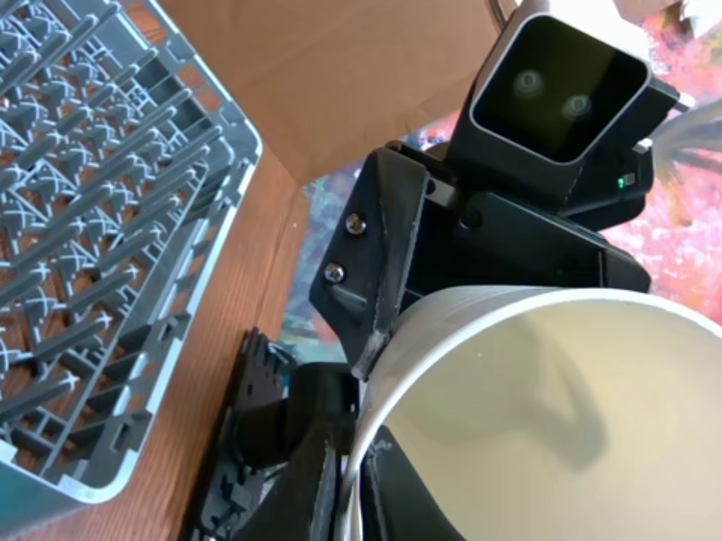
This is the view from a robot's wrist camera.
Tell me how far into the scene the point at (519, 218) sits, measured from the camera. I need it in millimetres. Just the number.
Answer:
179
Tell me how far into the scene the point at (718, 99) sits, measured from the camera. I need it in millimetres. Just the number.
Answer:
852
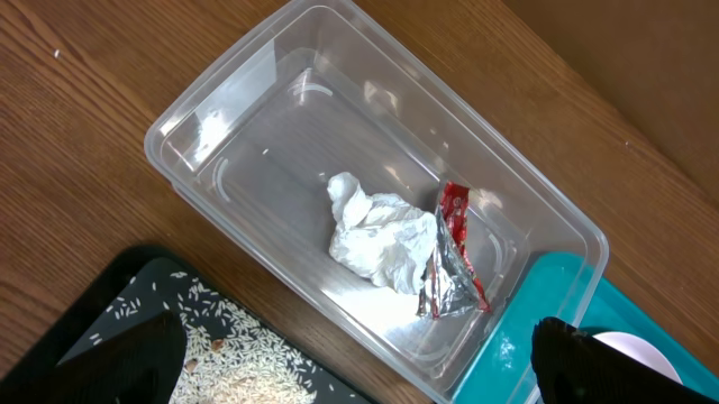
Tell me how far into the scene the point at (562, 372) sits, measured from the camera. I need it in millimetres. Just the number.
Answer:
82
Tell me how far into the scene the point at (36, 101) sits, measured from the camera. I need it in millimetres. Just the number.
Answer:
305
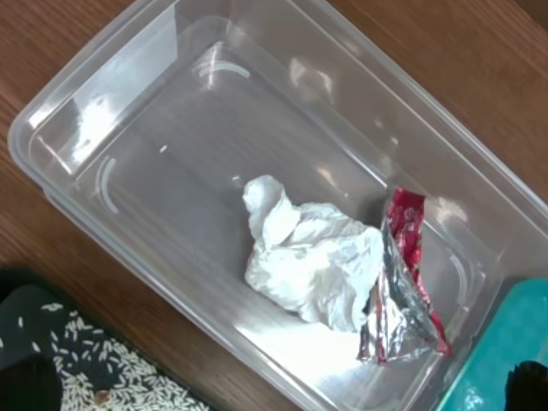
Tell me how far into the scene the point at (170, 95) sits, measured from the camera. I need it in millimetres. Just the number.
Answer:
348
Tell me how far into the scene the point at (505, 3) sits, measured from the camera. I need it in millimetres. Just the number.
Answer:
445
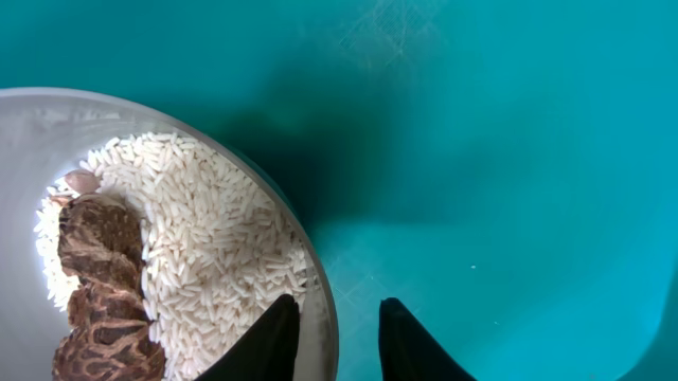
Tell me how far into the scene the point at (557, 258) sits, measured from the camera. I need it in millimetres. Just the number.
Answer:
132
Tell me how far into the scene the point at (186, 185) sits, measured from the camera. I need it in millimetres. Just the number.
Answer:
107
